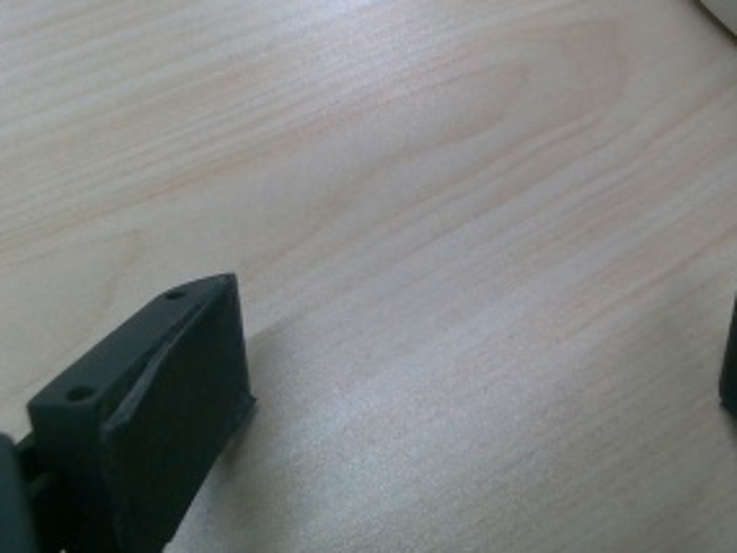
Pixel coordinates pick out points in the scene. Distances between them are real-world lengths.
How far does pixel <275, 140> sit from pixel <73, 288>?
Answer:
5.3 cm
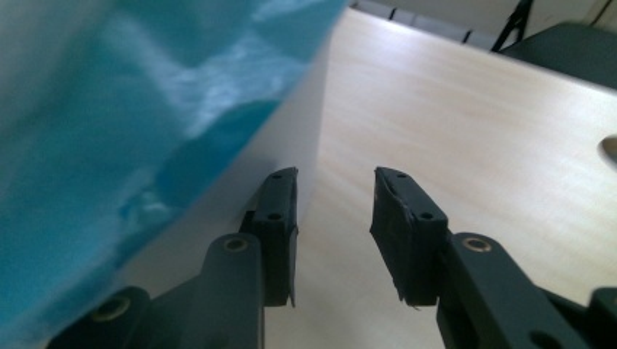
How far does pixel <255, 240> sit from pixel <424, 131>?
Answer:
20.0 cm
